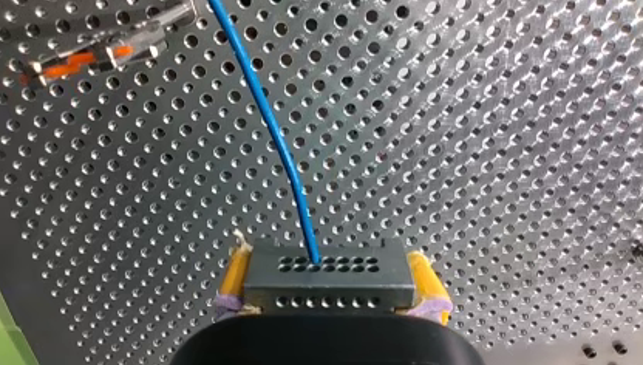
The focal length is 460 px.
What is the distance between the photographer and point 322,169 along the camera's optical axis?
0.36 meters

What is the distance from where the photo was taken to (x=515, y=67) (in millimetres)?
326

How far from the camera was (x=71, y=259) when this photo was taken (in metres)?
0.39

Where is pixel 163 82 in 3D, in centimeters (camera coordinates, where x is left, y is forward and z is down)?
(10.9, 32.4, -6.9)

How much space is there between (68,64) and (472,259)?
340 mm

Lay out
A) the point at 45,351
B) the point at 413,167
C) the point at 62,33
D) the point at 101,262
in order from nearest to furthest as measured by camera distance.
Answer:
the point at 62,33 < the point at 413,167 < the point at 101,262 < the point at 45,351

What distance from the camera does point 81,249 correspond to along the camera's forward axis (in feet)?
1.26

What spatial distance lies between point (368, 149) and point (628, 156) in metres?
0.20

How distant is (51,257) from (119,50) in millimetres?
295

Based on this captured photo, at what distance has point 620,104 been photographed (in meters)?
0.34

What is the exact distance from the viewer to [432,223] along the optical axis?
1.249 feet

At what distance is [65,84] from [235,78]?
0.12 meters

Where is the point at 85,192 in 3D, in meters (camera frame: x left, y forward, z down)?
(0.181, 0.360, 0.008)

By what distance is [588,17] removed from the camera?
0.31m

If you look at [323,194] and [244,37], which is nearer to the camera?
[244,37]

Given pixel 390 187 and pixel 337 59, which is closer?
pixel 337 59

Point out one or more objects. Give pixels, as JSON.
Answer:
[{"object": "blue cable", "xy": [265, 113]}, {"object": "connector", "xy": [326, 277]}]

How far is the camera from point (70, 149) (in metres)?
0.34
